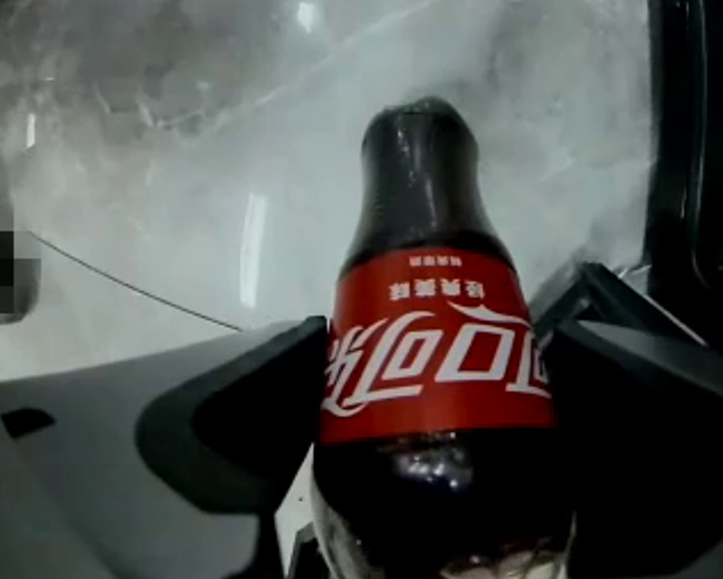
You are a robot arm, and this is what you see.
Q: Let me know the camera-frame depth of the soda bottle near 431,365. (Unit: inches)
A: The soda bottle near 431,365 sits about 3.0 in away.
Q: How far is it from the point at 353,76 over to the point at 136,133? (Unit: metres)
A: roughly 0.168 m
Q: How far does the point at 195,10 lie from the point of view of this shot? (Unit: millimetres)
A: 175 mm from the camera.
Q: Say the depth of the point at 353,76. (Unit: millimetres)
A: It's roughly 183 mm from the lens.
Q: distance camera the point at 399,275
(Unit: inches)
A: About 3.4 in.
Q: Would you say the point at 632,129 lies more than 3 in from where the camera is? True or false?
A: True
